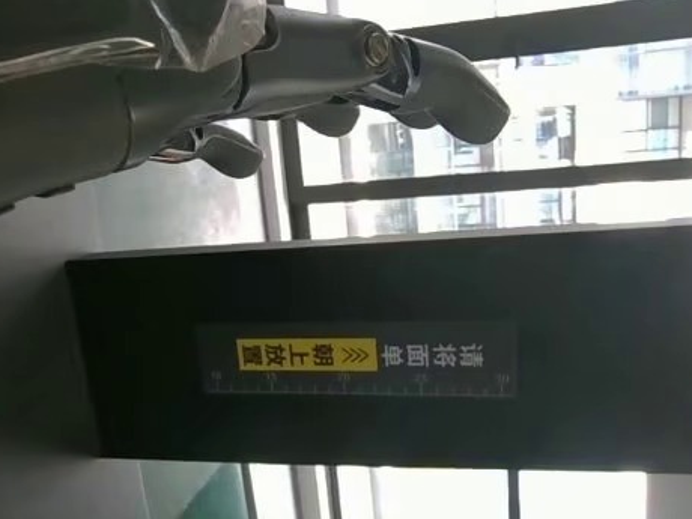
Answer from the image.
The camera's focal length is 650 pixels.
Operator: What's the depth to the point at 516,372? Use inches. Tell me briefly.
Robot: The depth is 14.3 inches.
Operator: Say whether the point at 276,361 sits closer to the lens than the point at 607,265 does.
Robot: No
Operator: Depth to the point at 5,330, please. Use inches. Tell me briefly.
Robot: 14.7 inches, roughly.
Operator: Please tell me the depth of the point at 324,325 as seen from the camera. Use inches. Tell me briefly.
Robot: That's 15.4 inches.
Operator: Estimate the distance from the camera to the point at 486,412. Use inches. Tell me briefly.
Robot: Its depth is about 14.7 inches.
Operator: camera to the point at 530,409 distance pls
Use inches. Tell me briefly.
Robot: I'd estimate 14.4 inches.
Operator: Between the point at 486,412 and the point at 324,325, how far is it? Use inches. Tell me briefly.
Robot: Just about 4.3 inches.
